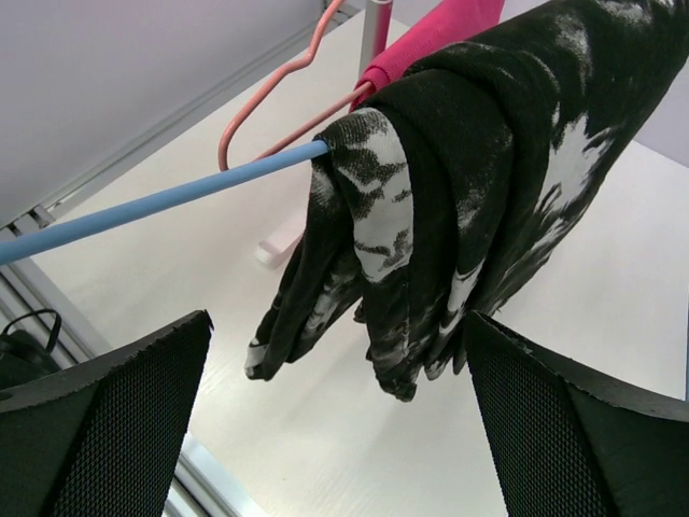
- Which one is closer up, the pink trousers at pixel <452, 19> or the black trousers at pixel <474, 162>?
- The black trousers
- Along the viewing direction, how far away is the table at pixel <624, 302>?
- 50.3 cm
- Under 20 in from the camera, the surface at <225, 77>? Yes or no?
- No
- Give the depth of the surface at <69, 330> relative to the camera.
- 47.6 cm
